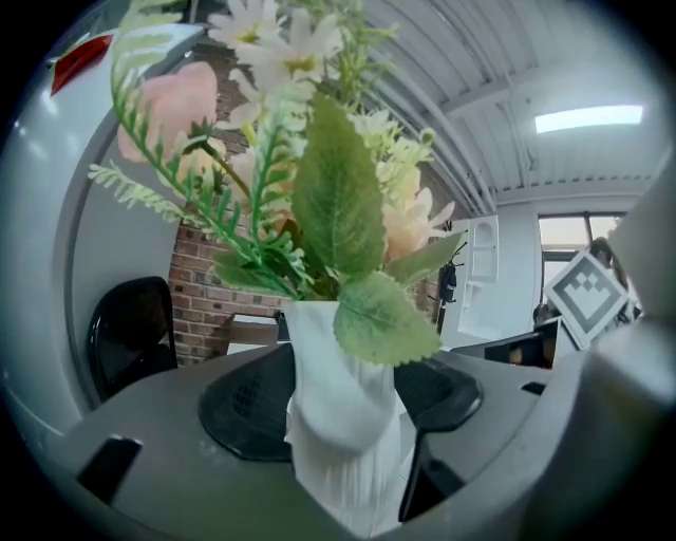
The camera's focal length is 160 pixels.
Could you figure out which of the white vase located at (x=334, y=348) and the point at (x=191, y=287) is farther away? the point at (x=191, y=287)
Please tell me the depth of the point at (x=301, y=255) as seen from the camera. approx. 0.07 m
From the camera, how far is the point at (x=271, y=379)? approx. 0.06 m
